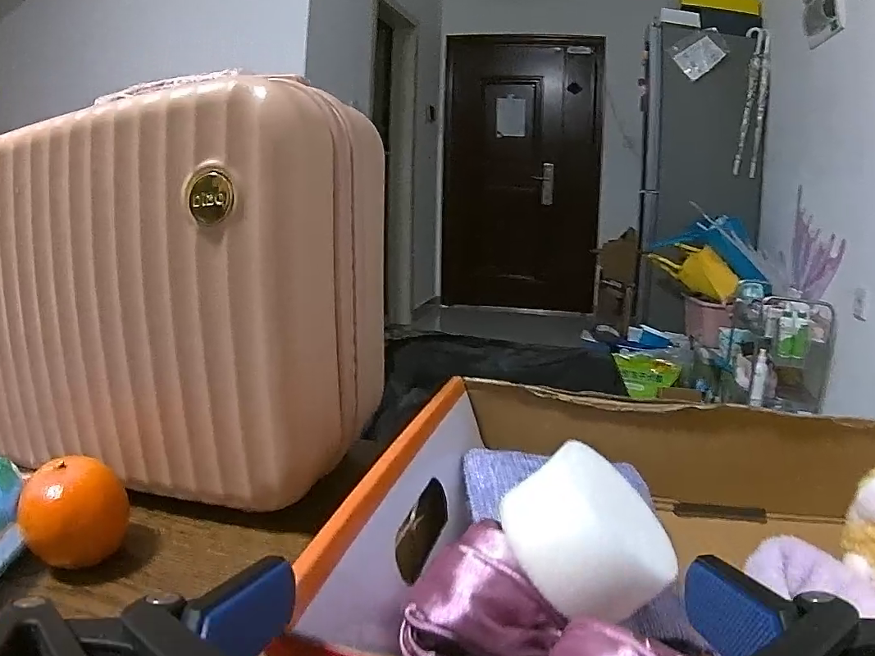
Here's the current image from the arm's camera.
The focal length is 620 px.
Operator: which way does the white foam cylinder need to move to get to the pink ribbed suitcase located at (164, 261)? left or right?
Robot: left
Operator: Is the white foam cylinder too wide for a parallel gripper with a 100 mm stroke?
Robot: no
